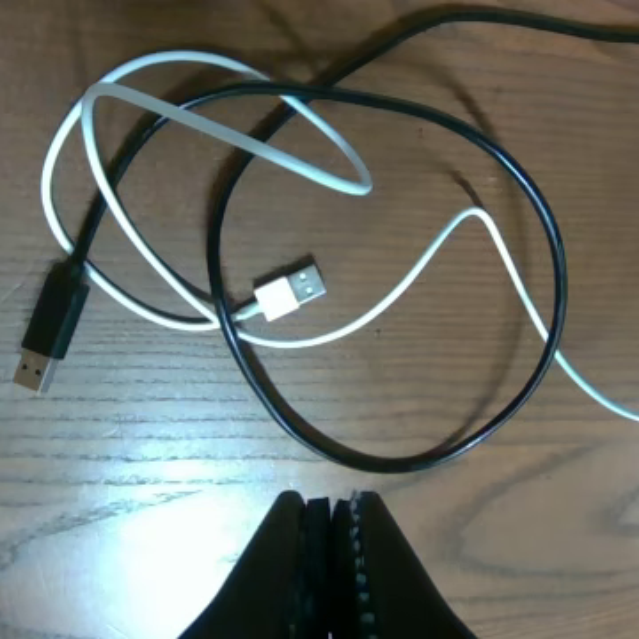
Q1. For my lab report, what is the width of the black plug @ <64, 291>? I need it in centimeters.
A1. 1.4

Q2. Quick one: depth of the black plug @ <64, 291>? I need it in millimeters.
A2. 195

